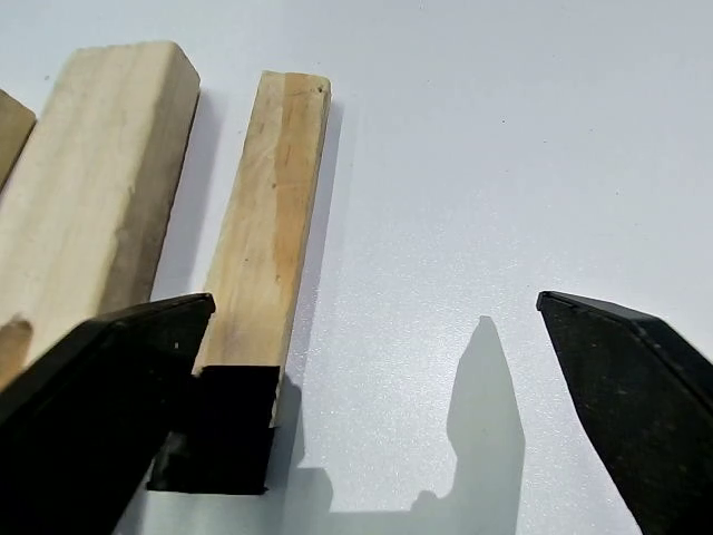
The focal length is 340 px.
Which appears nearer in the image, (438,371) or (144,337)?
(144,337)

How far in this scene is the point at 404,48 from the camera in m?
0.188

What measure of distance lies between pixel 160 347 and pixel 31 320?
72 millimetres

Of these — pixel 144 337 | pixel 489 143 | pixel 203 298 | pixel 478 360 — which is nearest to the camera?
pixel 144 337

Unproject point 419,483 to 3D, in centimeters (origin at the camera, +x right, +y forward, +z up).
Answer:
(1.6, 10.9, -6.4)

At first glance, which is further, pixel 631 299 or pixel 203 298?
pixel 631 299

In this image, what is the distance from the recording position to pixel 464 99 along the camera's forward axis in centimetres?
17.3

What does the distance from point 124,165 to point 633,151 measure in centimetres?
22.4

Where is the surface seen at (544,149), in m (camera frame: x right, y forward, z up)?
(0.083, 0.161, 0.064)

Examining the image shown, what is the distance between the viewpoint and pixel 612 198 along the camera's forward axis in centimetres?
15.1

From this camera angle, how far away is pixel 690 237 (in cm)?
14.5

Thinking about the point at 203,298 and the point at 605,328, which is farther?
the point at 203,298

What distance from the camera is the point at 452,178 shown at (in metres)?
0.155

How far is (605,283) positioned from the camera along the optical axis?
0.447ft

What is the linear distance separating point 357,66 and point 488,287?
5.45 inches

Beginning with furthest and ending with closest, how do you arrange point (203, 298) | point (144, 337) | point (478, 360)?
point (478, 360)
point (203, 298)
point (144, 337)

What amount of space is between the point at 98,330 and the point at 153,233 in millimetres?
88

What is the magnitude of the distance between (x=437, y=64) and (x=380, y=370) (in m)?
0.165

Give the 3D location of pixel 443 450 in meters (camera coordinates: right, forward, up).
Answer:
(0.025, 0.112, -0.055)

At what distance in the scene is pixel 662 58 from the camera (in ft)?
0.607

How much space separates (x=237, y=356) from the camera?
109 mm

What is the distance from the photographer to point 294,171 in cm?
13.8

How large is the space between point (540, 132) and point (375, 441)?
159mm
